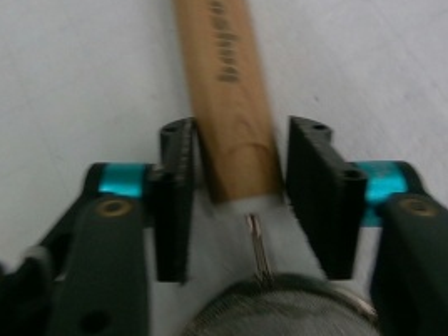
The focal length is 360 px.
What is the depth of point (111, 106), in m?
0.118
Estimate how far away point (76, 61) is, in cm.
12.3
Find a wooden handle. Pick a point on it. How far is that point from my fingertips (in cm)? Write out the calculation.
Where the fingertips would meet: at (233, 156), depth: about 11.2 cm
Wooden handle: at (224, 79), depth: about 8.9 cm
Forward = object depth - fingertip depth = 8.9 - 11.2 = -2.3 cm
Right of the fingertips: about -0.4 cm
Down from the fingertips: about -2.0 cm
Distance = sqrt(forward^2 + right^2 + down^2) = sqrt((-2.3)^2 + (-0.4)^2 + (-2.0)^2) = 3.1 cm
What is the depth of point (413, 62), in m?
0.118
